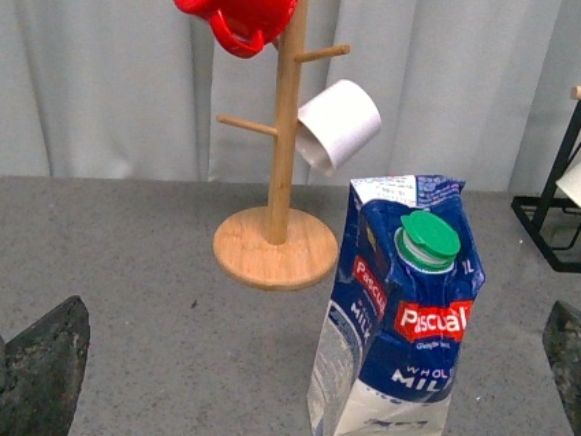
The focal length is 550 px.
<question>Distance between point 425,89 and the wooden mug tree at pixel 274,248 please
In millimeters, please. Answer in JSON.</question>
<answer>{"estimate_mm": 265}</answer>
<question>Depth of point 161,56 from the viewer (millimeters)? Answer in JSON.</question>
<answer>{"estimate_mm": 588}</answer>
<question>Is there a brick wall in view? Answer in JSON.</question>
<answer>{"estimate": false}</answer>
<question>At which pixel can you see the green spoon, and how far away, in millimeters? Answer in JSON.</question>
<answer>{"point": null, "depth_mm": null}</answer>
